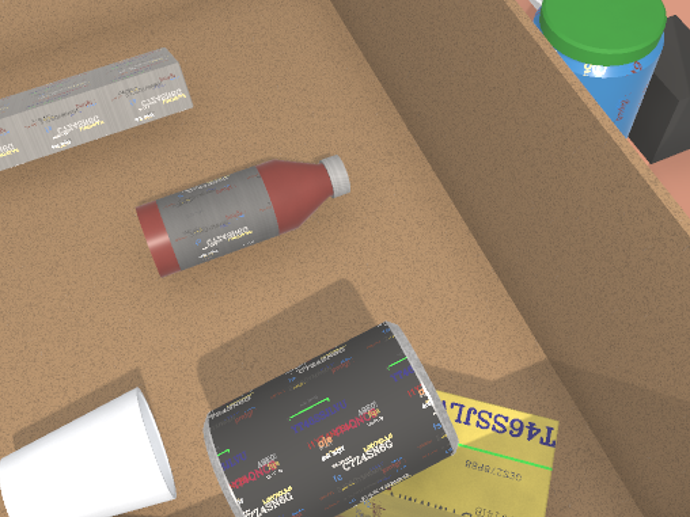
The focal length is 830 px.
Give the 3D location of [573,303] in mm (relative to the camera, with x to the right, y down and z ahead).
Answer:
(134, 26, 494)

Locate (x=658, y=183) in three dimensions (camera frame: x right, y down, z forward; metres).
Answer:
(0.139, -0.033, 0.373)

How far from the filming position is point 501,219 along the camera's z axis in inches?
21.77

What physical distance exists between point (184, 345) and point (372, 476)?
0.740 ft

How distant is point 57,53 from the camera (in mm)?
732

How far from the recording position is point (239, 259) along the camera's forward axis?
61.4 cm

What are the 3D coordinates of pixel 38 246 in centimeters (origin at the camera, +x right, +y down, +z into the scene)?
(-23.3, -0.9, 62.6)

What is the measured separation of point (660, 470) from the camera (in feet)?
1.53

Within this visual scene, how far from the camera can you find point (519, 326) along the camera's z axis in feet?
1.90

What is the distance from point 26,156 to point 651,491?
469mm

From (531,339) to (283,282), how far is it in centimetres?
17.9

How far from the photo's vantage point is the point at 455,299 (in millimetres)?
592

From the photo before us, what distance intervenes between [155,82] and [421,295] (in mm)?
249

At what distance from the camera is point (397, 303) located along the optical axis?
592mm

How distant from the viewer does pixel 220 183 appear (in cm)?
58.6

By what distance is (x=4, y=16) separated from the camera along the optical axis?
695 mm
